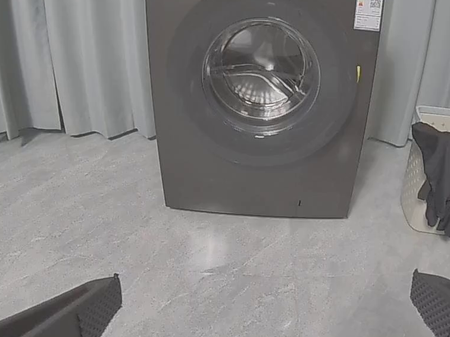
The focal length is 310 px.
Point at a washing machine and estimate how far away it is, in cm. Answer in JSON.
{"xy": [262, 16], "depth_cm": 72.4}
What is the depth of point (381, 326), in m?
0.617
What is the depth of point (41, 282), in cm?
66.4
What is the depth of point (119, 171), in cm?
118.5
